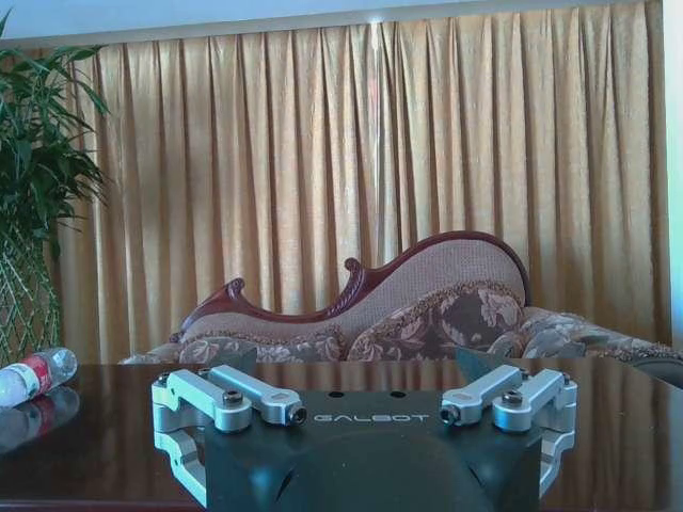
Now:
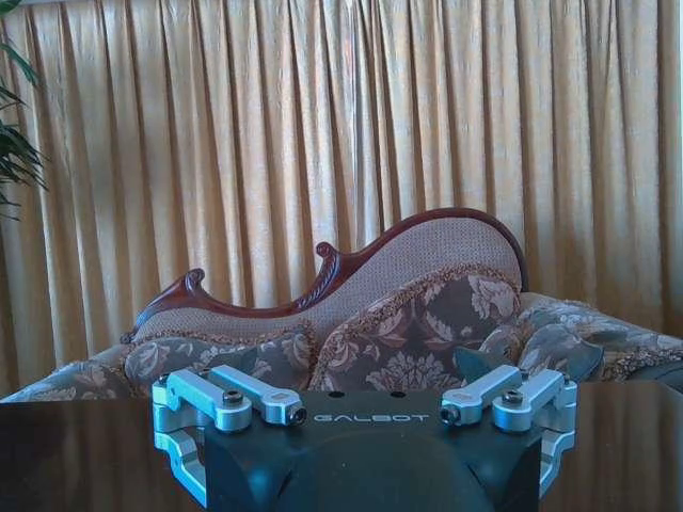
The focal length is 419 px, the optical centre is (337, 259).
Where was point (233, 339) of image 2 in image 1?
[272, 340]
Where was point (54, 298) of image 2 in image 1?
[102, 302]
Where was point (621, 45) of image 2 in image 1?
[616, 90]
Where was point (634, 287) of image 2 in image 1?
[629, 306]
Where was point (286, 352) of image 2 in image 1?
[319, 352]
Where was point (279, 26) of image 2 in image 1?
[312, 66]
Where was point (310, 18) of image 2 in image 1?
[340, 61]
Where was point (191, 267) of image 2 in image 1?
[228, 276]
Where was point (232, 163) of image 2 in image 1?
[267, 186]
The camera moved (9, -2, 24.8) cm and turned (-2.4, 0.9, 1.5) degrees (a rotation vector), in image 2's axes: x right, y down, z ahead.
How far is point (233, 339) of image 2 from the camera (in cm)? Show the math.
In image 1: (272, 340)
Lens distortion: small
With the camera's turn undone = (272, 340) rotated by (2.4, -0.9, -1.5) degrees = (268, 324)
Parallax in x = 268 - 233 = 35 px
Pixels from centre = 268 - 337 = -69 px
Depth = (focal length × move right - pixels from centre × move ahead) / parallax = (419 × 9 - (-69) × 24.8) / 35 = (3771 - (-1711.2)) / 35 = 5482.2 / 35 = 156.6 cm
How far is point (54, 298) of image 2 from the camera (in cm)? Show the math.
In image 1: (102, 302)
Lens distortion: small
With the camera's turn undone = (102, 302) rotated by (2.4, -0.9, -1.5) degrees = (95, 291)
Parallax in x = 95 - 54 = 41 px
Pixels from centre = 95 - 337 = -242 px
Depth = (focal length × move right - pixels from centre × move ahead) / parallax = (419 × 9 - (-242) × 24.8) / 41 = (3771 - (-6001.6)) / 41 = 9772.6 / 41 = 238.4 cm
